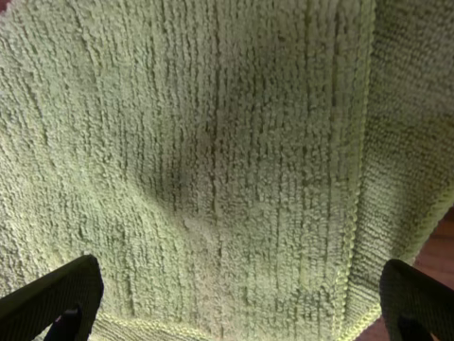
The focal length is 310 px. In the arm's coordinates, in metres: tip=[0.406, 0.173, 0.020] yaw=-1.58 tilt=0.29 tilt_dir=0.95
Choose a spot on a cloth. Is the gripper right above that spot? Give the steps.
Cloth: pixel (238, 145)
Spot straight below the gripper: (251, 245)
Offset right in the image ≈ -0.004 m
Offset up in the image ≈ 0.039 m
Image right, in the arm's axes = (cos(yaw), sin(yaw)) = (cos(-1.58), sin(-1.58)) = (-0.009, -1.000)
Image up, in the arm's axes = (-sin(yaw), cos(yaw)) = (1.000, -0.009)
Move = offset right · image right + offset up · image up = -0.004 · (-0.009, -1.000) + 0.039 · (1.000, -0.009) = (0.039, 0.004) m
New position = tip + move = (0.406, 0.173) + (0.039, 0.004) = (0.445, 0.177) m
Length of the move = √(0.039² + 0.004²) = 0.039 m
Lined up (within 0.02 m)? 0.039 ≥ 0.02, so no
